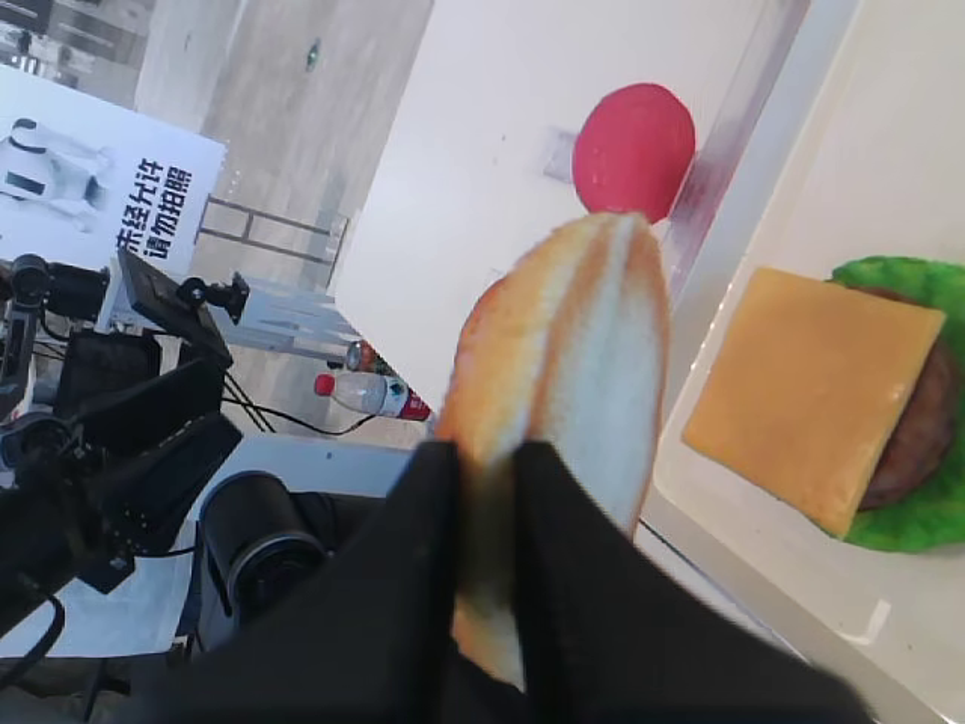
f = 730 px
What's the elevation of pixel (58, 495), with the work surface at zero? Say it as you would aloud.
twenty-seven centimetres
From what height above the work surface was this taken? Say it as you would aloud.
thirty-two centimetres
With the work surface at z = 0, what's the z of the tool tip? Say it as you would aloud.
twenty-five centimetres
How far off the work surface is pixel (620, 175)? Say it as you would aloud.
six centimetres
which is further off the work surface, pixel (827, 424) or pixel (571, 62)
pixel (827, 424)
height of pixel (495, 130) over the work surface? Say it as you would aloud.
zero centimetres
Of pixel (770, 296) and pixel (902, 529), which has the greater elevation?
pixel (770, 296)
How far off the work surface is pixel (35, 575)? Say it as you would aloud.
twenty-seven centimetres
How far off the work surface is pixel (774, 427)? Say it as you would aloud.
five centimetres
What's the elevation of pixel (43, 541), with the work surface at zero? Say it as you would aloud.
twenty-seven centimetres
